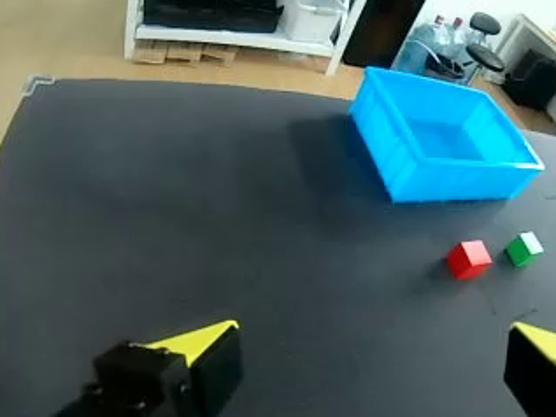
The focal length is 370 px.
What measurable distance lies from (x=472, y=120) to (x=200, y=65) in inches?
59.21

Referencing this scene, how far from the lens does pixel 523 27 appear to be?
7.060 feet

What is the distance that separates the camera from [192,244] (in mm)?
305

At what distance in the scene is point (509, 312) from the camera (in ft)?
1.047

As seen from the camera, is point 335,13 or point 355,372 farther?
point 335,13

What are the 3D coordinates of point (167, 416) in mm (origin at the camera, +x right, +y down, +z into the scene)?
(-28, 46, 73)

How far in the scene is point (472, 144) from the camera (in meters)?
0.504

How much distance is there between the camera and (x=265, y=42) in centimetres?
175.2

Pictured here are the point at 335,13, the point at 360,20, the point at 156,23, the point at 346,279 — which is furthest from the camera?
the point at 360,20

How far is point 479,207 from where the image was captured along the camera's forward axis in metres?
0.417

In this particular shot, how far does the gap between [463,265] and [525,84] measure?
2878 millimetres

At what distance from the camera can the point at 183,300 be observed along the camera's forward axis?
273mm

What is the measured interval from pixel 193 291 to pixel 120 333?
6.9 cm

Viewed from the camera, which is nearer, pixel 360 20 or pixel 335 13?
pixel 335 13

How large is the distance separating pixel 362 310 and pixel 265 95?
0.972 ft

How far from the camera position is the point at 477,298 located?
12.79 inches

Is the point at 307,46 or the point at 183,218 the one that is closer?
the point at 183,218

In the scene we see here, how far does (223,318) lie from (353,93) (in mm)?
1818

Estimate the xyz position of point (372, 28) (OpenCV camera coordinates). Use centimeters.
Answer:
(50.7, -105.1, 191.9)

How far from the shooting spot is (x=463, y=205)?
412mm

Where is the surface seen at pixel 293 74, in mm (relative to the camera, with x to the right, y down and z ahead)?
(62, -704, 1867)

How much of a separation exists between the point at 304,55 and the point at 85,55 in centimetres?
124.6

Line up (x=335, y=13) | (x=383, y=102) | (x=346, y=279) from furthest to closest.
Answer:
1. (x=335, y=13)
2. (x=383, y=102)
3. (x=346, y=279)
